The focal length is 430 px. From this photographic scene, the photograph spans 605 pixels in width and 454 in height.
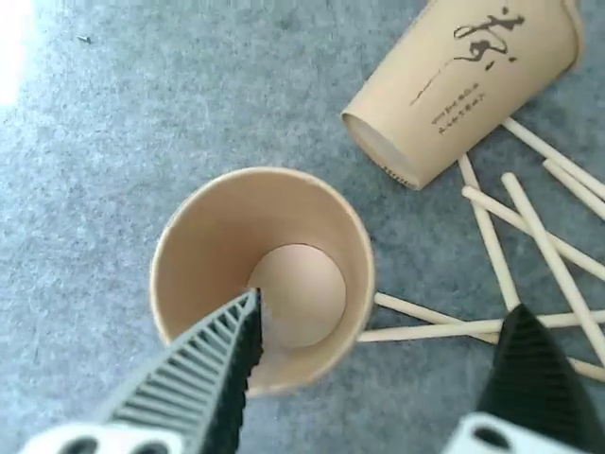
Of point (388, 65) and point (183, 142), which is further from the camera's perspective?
point (183, 142)

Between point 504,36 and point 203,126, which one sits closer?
point 504,36

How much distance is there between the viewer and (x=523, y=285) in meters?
0.20

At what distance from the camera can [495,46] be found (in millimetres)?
161

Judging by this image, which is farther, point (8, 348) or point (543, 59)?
point (8, 348)

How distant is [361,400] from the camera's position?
203mm

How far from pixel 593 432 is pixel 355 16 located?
0.23 m

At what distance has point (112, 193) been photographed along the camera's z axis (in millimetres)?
238

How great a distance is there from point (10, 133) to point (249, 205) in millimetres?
183

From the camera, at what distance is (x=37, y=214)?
0.781ft

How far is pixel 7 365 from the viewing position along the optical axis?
0.23 metres

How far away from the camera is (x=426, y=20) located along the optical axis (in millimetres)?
171

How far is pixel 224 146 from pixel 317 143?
0.169 ft

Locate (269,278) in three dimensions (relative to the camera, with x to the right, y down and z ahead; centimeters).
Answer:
(-1.5, 2.2, 19.6)

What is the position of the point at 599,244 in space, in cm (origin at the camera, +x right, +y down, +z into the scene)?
(13.9, 0.7, 20.0)

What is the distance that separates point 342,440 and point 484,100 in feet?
0.53

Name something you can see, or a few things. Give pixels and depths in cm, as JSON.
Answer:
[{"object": "upright tan paper cup", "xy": [264, 274], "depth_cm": 19.7}]

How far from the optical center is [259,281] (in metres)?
0.20
